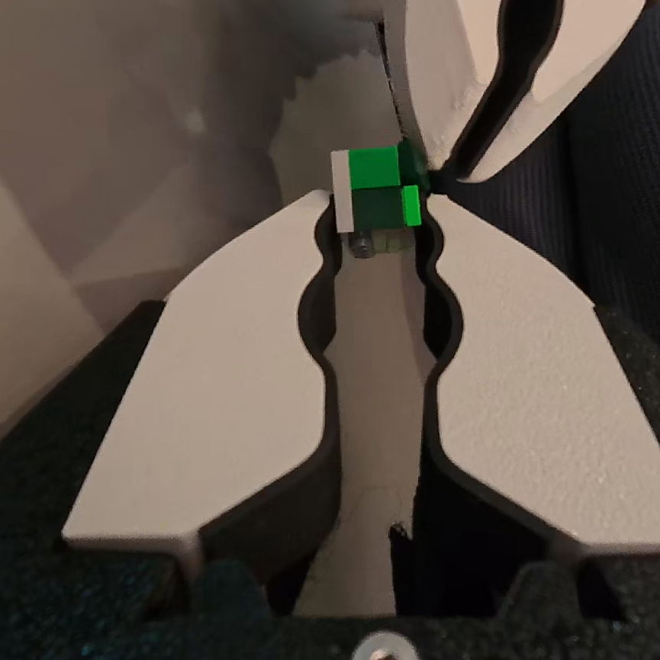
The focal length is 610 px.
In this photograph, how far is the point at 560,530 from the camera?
2.59 inches

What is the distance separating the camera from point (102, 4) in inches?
6.06

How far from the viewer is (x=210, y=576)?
0.064 metres

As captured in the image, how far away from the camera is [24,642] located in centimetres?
6.2

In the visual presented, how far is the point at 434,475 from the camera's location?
0.245ft

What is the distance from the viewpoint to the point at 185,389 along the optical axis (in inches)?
3.29

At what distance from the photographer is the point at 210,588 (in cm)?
6.3

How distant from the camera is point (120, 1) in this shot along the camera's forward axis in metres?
0.159

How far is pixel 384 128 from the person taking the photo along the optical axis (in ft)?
0.975
